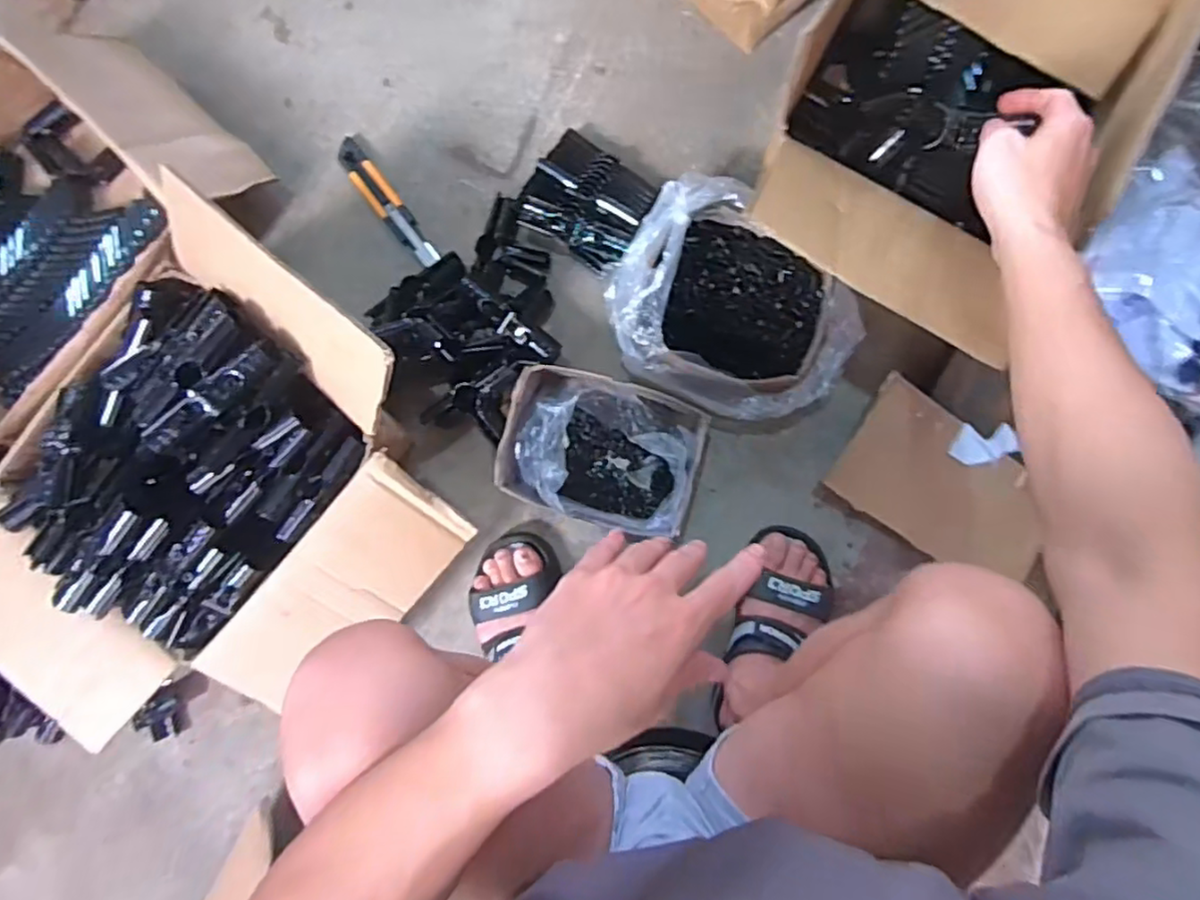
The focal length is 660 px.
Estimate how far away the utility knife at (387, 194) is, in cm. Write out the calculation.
Edges: (342, 142), (431, 266)
Physical size across the view: about 18.4 cm
Size in pixels = sqrt((431 - 342)^2 + (266 - 142)^2) = 153 px
Depth = focal length * physical size / size in pixels = 660 * 18.4 / 153 = 79.4 cm
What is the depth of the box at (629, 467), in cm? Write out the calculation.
Edges: (504, 423), (698, 478)
Physical size across the view: about 22.5 cm
Size in pixels = sqrt((698 - 504)^2 + (478 - 423)^2) = 202 px
Depth = focal length * physical size / size in pixels = 660 * 22.5 / 202 = 73.5 cm
